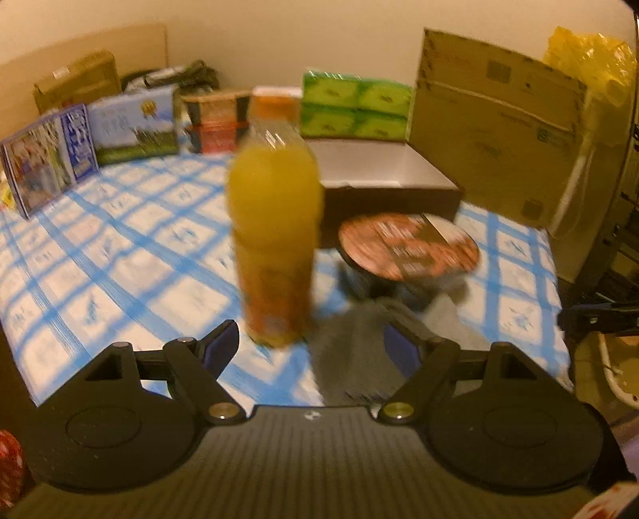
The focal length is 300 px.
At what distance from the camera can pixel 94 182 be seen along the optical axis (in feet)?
2.131

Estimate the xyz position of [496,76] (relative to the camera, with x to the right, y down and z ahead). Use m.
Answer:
(0.394, -0.377, 0.463)

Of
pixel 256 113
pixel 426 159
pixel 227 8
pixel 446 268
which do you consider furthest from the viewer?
pixel 227 8

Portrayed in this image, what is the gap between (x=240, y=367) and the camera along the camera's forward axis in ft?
1.055

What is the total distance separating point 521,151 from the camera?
524 millimetres

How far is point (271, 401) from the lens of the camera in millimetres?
292

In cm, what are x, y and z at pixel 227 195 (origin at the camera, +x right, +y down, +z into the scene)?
(-7.3, -4.9, 24.5)

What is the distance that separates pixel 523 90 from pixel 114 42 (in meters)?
1.845

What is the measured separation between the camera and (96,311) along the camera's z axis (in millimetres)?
347

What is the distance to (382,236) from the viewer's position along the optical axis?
15.32 inches

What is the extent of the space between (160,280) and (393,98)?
2.058ft

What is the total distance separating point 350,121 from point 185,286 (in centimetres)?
53.1

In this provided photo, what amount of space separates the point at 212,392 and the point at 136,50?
193.5cm

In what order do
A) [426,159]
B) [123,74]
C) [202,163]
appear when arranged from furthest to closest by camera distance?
1. [123,74]
2. [202,163]
3. [426,159]

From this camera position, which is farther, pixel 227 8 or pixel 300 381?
pixel 227 8

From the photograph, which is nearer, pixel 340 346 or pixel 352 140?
pixel 340 346

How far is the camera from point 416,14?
2.743 ft

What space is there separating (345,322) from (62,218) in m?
0.668

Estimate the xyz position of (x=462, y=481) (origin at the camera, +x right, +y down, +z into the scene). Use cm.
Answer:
(2.7, 4.1, 3.6)

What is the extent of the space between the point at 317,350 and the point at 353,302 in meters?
0.104

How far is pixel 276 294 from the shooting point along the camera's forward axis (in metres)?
0.289

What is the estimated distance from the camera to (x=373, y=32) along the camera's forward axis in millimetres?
963
